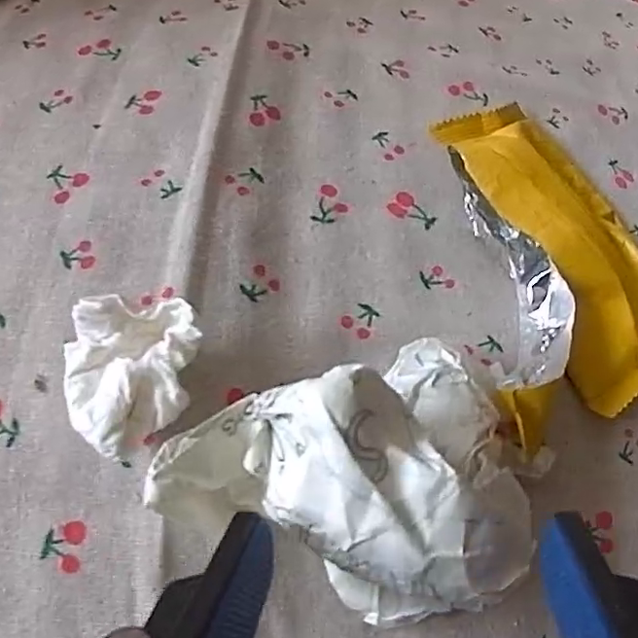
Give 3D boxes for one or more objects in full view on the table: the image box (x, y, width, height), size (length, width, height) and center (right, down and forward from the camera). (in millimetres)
crumpled white tissue: [144, 339, 390, 285], [85, 64, 48], [8, 42, 132] mm
crumpled white tissue: [63, 295, 139, 163], [38, 34, 22], [-49, 16, 149] mm

